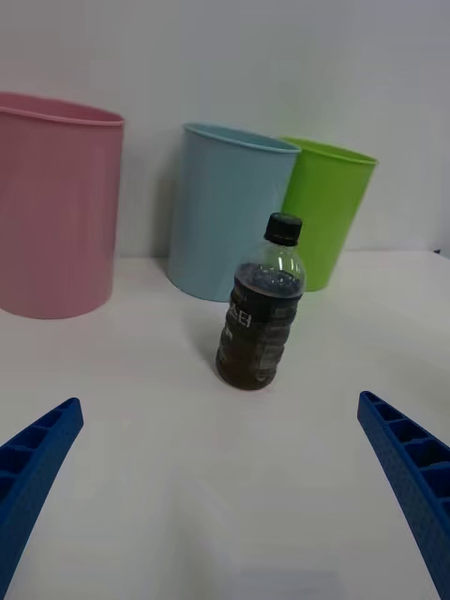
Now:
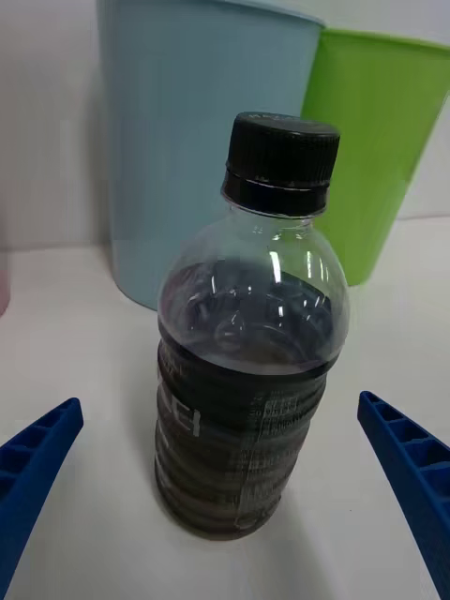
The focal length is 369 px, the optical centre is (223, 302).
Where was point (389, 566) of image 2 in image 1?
[323, 401]
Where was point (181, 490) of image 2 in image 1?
[235, 359]
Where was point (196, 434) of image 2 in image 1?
[248, 326]
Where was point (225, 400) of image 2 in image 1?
[261, 308]
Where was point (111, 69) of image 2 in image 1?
[192, 167]
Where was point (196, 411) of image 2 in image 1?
[249, 315]
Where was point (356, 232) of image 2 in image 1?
[317, 256]
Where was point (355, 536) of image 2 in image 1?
[309, 392]
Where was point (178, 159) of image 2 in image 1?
[224, 213]
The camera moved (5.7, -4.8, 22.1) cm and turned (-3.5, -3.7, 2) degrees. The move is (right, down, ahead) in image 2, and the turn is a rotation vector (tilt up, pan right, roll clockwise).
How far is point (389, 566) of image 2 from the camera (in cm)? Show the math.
Match in image 1: (323, 401)
Lens distortion: small
Without the rotation = (323, 401) rotated by (3.5, 3.7, -2) degrees = (350, 375)
Disparity in y = 375 - 566 = -191 px
Pixels from centre = 375 - 302 = 73 px
Depth = (focal length · move down - pixels from centre · move ahead) / disparity = (369 · (-4.8) - 73 · 22.1) / (-191) = (-1771.2 - 1613.3) / (-191) = -3384.5 / (-191) = 17.7 cm
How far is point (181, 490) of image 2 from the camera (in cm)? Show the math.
Match in image 1: (235, 359)
Lens distortion: small
Without the rotation = (235, 359) rotated by (3.5, 3.7, -2) degrees = (260, 335)
Disparity in y = 335 - 490 = -155 px
Pixels from centre = 335 - 302 = 33 px
Depth = (focal length · move down - pixels from centre · move ahead) / disparity = (369 · (-4.8) - 33 · 22.1) / (-155) = (-1771.2 - 729.3) / (-155) = -2500.5 / (-155) = 16.1 cm
